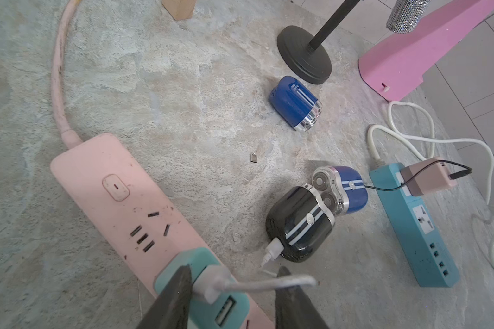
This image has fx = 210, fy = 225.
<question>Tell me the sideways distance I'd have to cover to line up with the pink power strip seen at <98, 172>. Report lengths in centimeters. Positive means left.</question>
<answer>+9.6</answer>
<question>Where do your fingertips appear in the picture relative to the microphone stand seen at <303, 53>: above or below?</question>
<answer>Below.</answer>
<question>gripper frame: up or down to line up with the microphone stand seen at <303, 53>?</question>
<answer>up</answer>
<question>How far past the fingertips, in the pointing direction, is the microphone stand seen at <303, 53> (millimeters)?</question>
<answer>341</answer>
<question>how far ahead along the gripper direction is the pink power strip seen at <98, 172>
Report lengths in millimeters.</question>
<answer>67</answer>
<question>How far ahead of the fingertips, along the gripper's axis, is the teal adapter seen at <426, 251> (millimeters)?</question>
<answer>128</answer>
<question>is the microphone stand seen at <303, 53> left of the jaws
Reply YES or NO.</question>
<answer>NO.</answer>
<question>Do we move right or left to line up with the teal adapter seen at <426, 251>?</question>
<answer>right</answer>
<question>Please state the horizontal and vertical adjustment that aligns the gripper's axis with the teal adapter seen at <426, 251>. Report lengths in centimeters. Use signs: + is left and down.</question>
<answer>-24.7, +14.0</answer>
